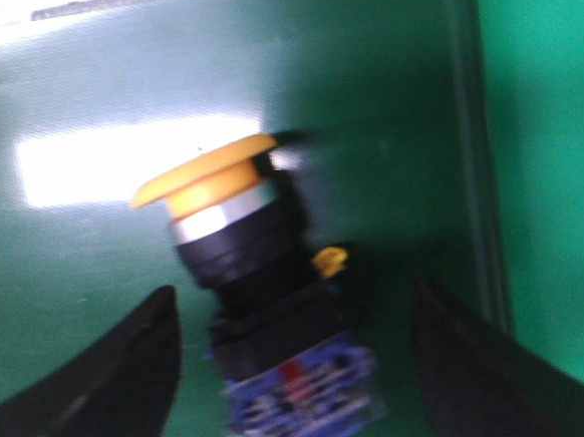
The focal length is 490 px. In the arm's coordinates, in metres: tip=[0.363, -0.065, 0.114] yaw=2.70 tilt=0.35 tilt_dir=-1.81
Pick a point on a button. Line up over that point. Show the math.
Button: pixel (244, 287)
Going straight down, the gripper lands at: (305, 308)
Error right in the image: about -0.016 m
Error up in the image: about 0.005 m
Image right, in the arm's axes = (cos(yaw), sin(yaw)) = (cos(2.70), sin(2.70)) = (-0.904, 0.427)
Image up, in the arm's axes = (-sin(yaw), cos(yaw)) = (-0.427, -0.904)
Move = error right * image right + error up * image up = -0.016 * (-0.904, 0.427) + 0.005 * (-0.427, -0.904) = (0.012, -0.011) m
Target = tip + move = (0.363, -0.065) + (0.012, -0.011) = (0.375, -0.076) m
Distance to move = sqrt(0.012^2 + (-0.011)^2) = 0.016 m
Lined up before the move (within 0.02 m)? 0.016 < 0.02, so yes
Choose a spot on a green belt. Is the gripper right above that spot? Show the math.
Green belt: pixel (374, 86)
Going straight down, the gripper lands at: (305, 308)
Error right in the image: about 0.021 m
Error up in the image: about 0.059 m
Image right, in the arm's axes = (cos(yaw), sin(yaw)) = (cos(2.70), sin(2.70)) = (-0.904, 0.427)
Image up, in the arm's axes = (-sin(yaw), cos(yaw)) = (-0.427, -0.904)
Move = error right * image right + error up * image up = 0.021 * (-0.904, 0.427) + 0.059 * (-0.427, -0.904) = (-0.044, -0.044) m
Target = tip + move = (0.363, -0.065) + (-0.044, -0.044) = (0.319, -0.109) m
Distance to move = sqrt((-0.044)^2 + (-0.044)^2) = 0.062 m
Lined up (within 0.02 m)? 0.062 >= 0.02, so no
